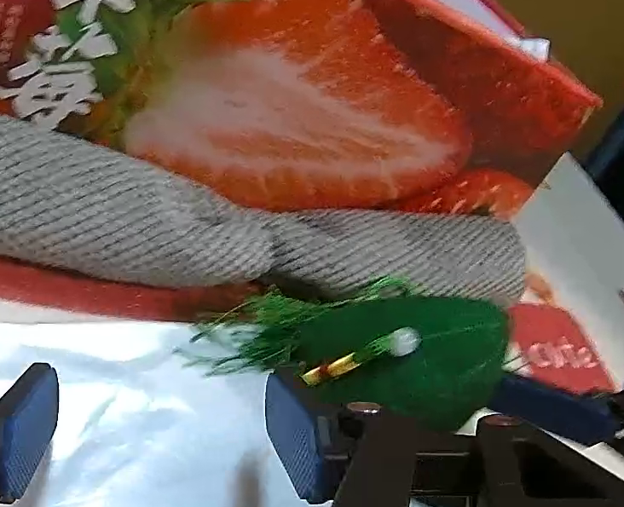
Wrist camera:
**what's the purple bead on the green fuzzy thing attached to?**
the bead is white, not purple

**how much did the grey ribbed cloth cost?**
can't tell from a photo

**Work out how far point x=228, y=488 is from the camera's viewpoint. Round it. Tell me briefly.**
18 cm from the camera.

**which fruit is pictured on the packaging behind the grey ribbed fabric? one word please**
strawberry

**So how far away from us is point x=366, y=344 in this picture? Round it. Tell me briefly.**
It's 20 cm away.

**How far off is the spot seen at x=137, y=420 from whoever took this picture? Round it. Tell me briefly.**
It's 18 cm away.

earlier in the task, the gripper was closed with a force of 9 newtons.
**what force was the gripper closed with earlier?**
9 newtons

